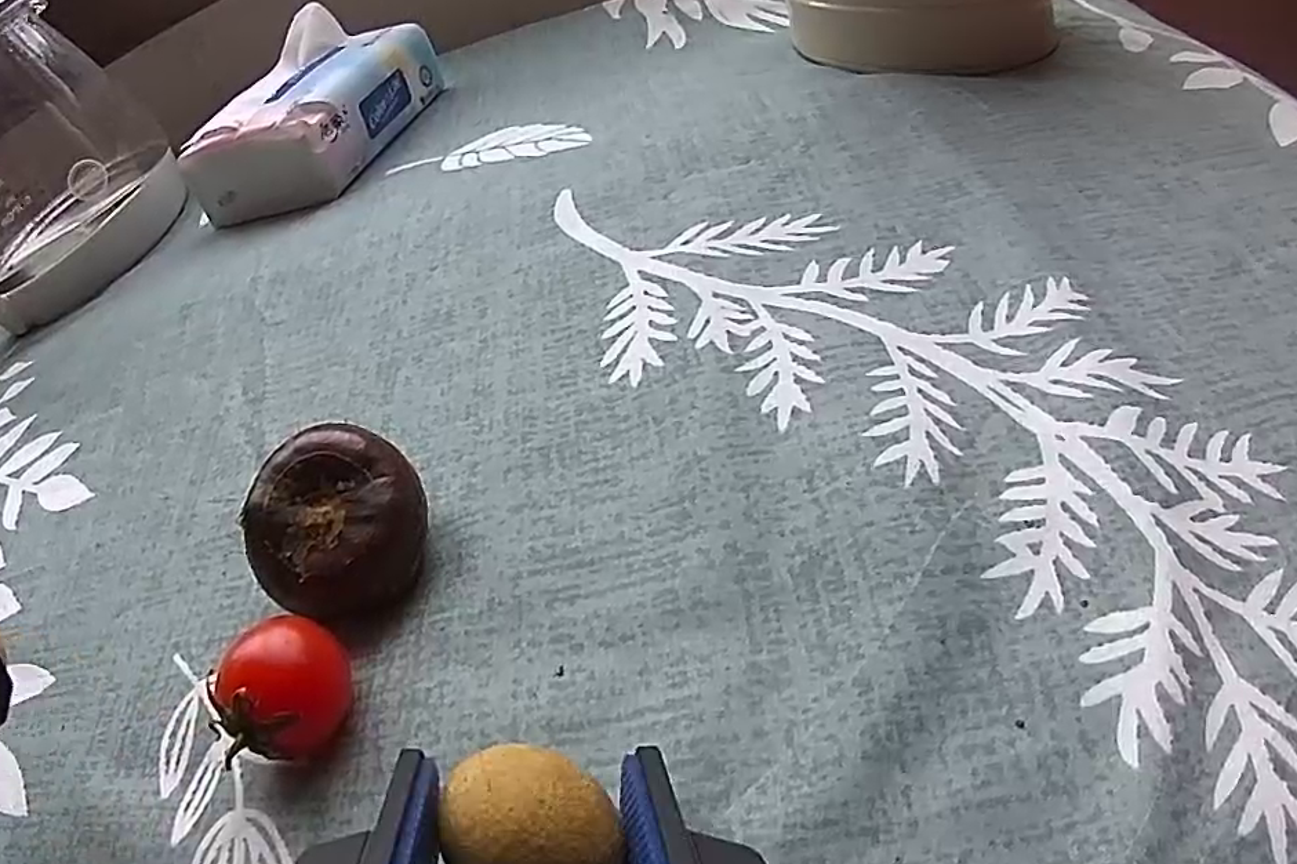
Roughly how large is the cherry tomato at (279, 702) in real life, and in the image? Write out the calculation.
Real span ≈ 2.8 cm
Edge pixels: (279, 614), (279, 762)
Span in the image = 762 − 614 = 148 px
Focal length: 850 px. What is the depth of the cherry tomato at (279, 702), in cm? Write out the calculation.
Distance from the camera = focal length × real span / span in the image = 850 × 2.8 / 148 = 16.1 cm
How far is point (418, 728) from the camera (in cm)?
15.6
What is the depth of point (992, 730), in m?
0.117
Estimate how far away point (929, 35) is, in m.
0.259
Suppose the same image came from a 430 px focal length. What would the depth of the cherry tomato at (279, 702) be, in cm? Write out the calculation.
Distance from the camera = focal length × real span / span in the image = 430 × 2.8 / 148 = 8.1 cm
